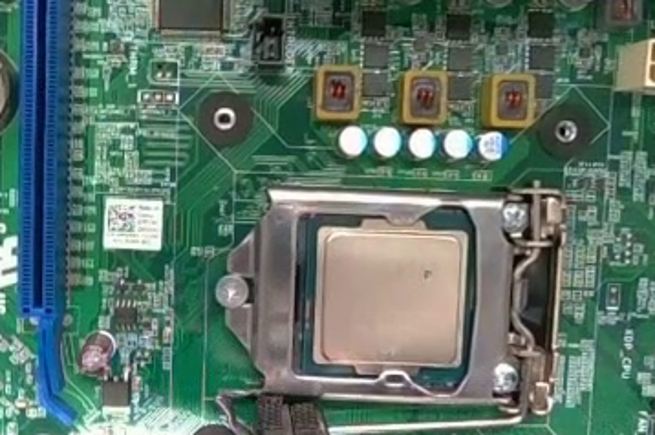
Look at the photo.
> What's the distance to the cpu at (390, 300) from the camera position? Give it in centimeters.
Maybe 16 centimeters.
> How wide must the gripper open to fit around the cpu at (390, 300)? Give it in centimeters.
About 3 centimeters across.
